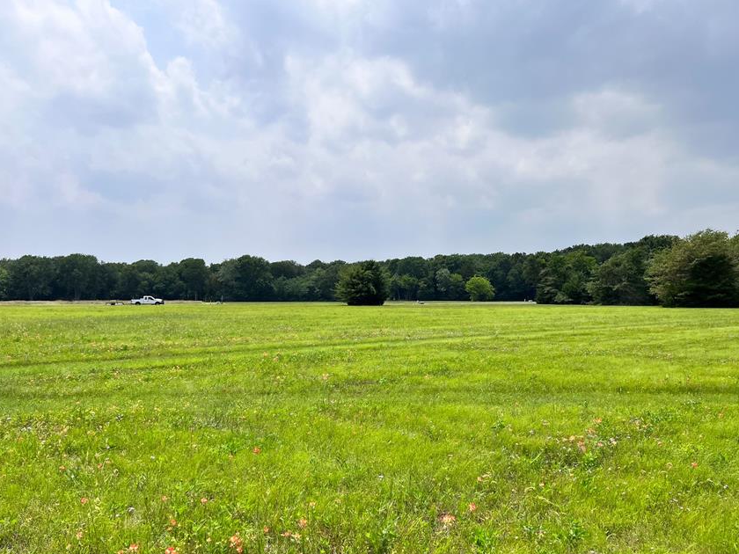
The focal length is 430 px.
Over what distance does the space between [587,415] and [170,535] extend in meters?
8.54

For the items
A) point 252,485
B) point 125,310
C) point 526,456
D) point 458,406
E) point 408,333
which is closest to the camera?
point 252,485

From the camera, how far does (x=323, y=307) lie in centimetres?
7298

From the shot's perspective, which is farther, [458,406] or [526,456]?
[458,406]

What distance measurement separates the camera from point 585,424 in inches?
339

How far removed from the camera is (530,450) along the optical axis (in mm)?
7252

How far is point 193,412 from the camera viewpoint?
9.64 m

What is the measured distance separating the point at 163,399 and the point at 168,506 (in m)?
6.53

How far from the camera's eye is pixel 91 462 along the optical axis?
21.5 ft

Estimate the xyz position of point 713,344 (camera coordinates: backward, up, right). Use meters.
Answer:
(-21.42, -3.52, 17.62)

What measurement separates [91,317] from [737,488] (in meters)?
48.7

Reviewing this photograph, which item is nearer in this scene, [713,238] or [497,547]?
[497,547]

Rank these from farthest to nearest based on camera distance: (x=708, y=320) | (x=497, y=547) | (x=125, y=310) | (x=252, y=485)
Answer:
(x=125, y=310)
(x=708, y=320)
(x=252, y=485)
(x=497, y=547)

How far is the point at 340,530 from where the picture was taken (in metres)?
4.70

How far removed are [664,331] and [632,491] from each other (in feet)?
87.4

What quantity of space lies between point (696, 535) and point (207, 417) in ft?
28.2

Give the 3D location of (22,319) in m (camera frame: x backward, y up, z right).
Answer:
(-38.85, -4.00, -31.23)

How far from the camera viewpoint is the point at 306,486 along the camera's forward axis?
5.76m

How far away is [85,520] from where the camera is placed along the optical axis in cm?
478

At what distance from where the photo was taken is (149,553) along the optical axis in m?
4.18

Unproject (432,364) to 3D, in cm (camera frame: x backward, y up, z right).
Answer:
(-1566, -331, 235)

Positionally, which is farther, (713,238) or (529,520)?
(713,238)

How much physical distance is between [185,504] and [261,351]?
14485 mm
